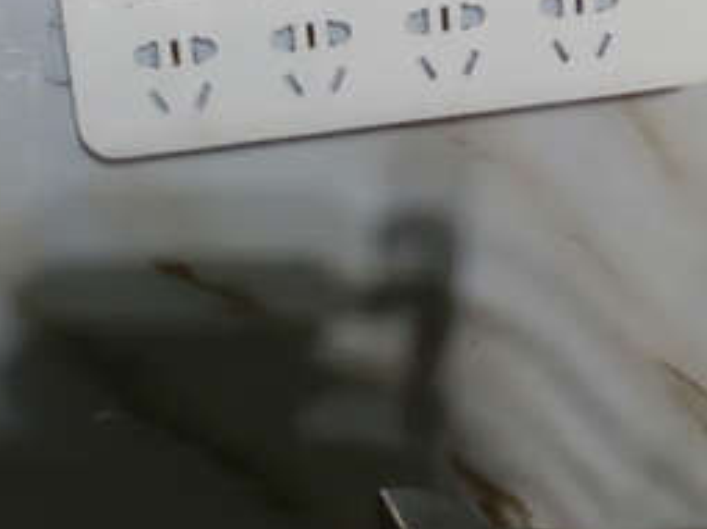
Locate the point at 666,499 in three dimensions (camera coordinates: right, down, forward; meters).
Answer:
(0.111, 0.084, 0.465)

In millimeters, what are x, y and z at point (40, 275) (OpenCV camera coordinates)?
(-104, 4, 407)

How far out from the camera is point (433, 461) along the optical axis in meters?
0.445

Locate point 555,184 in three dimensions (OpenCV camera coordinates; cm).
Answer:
(6.8, -2.7, 43.7)

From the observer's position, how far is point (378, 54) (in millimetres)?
389

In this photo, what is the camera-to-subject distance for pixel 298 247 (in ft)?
1.387

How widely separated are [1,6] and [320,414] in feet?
0.568

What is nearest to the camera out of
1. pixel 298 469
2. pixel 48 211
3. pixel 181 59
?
pixel 181 59

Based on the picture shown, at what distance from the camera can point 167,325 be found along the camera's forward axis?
0.418 metres

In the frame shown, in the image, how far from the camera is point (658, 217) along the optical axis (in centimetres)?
44.6

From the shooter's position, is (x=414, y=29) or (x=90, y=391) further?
(x=90, y=391)

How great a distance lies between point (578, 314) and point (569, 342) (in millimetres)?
10

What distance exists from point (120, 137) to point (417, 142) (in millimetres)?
103

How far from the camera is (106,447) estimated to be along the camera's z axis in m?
0.421

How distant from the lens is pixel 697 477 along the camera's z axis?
0.466 metres

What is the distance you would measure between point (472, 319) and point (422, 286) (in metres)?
0.021

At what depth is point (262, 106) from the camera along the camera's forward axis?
385 mm

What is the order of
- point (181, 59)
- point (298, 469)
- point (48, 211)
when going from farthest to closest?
point (298, 469) → point (48, 211) → point (181, 59)

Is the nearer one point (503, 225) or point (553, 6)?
point (553, 6)

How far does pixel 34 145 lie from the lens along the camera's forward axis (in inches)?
15.73

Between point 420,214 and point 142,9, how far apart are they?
119 mm

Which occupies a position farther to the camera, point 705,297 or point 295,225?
point 705,297

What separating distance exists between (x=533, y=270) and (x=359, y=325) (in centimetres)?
6.3
